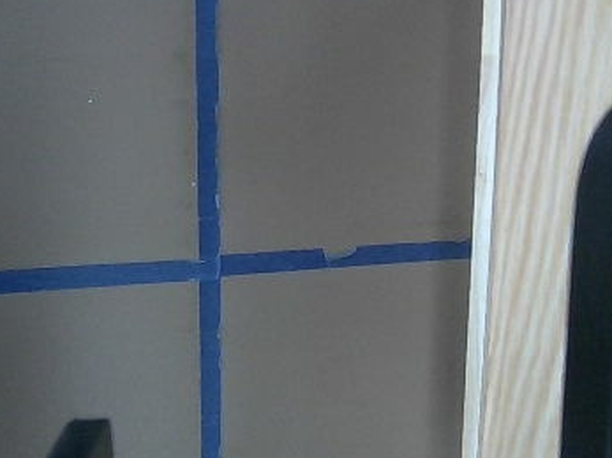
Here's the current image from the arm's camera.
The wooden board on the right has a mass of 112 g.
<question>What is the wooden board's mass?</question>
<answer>The wooden board's mass is 112 g.</answer>
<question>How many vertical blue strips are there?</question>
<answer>Just one.</answer>
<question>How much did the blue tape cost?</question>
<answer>The photo doesn't show what the tape cost, so I can't tell.</answer>
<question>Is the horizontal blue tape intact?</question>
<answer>No, it is torn or damaged in one spot to the right of the vertical strip.</answer>
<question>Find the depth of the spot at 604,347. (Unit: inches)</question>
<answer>5.1 inches</answer>
